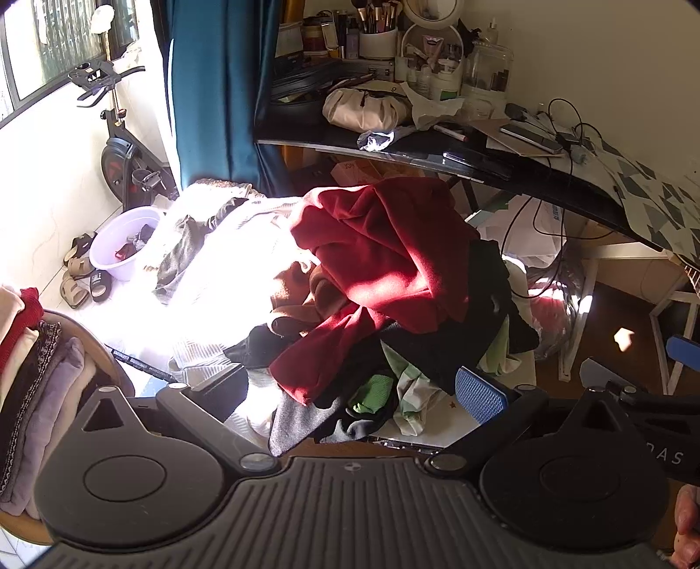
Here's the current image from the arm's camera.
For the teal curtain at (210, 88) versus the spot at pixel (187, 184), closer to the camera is the teal curtain at (210, 88).
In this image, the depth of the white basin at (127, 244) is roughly 142.7 cm.
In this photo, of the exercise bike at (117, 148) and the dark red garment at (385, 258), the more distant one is the exercise bike.
